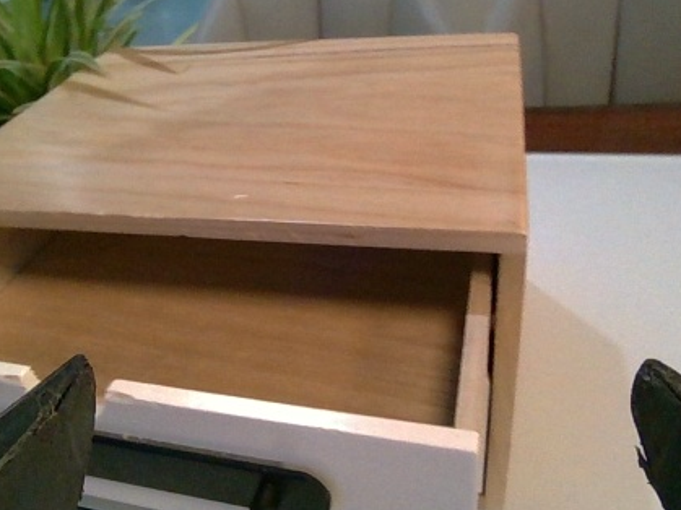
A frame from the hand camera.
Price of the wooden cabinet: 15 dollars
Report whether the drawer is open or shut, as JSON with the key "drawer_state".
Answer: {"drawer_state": "open"}
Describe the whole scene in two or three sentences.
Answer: A light wooden cabinet with a white-fronted drawer pulled out stands on a white surface. Spiky green leaves show at the upper left, and dark gripper fingers reach in from both sides of the picture.
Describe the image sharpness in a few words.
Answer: Somewhat soft and grainy
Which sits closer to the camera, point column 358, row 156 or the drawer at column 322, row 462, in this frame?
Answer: the drawer at column 322, row 462
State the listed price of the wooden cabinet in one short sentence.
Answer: The wooden cabinet is listed at 15 dollars.
